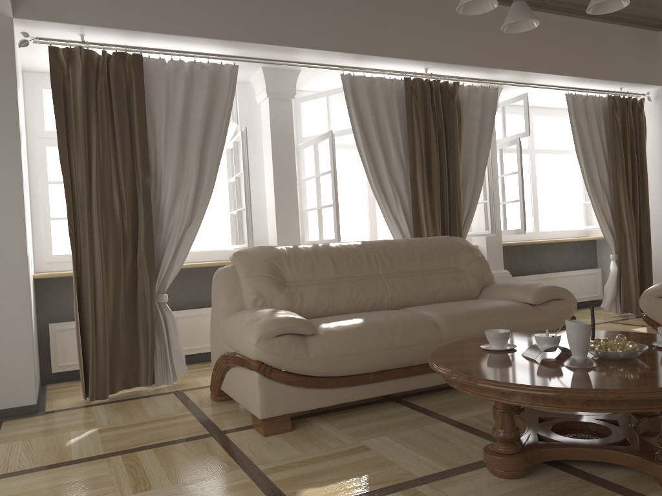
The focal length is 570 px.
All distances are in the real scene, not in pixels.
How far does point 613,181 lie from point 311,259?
370 cm

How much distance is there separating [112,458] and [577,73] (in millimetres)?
4978

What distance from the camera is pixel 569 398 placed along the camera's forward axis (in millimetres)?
1756

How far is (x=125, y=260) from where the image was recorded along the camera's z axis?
3688 millimetres

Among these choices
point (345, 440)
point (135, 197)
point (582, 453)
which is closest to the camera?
point (582, 453)

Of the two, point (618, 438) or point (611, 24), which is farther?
point (611, 24)

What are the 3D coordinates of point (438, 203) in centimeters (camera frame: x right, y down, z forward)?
(89, -37, 476)

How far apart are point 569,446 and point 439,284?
1.71 meters

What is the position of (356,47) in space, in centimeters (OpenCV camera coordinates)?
(19, -151, 430)

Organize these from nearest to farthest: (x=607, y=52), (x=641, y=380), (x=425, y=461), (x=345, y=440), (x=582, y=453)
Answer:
(x=641, y=380) < (x=582, y=453) < (x=425, y=461) < (x=345, y=440) < (x=607, y=52)

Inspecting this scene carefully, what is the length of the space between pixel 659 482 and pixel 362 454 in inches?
42.3

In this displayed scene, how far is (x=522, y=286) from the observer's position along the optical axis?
362cm

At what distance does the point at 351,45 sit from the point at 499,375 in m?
3.05

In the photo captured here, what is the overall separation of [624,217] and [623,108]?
43.2 inches

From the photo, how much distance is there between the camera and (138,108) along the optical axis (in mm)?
3713

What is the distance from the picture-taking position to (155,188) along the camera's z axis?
386cm

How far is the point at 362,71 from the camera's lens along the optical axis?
14.8ft

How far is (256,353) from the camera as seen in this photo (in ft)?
8.73

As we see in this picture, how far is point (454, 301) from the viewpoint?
3621mm

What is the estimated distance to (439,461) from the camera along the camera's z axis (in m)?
2.26

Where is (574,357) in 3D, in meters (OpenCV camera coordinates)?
(0.88, 0.39, 2.06)

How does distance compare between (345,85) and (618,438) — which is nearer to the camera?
(618,438)

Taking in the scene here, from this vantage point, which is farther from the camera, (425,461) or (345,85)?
(345,85)
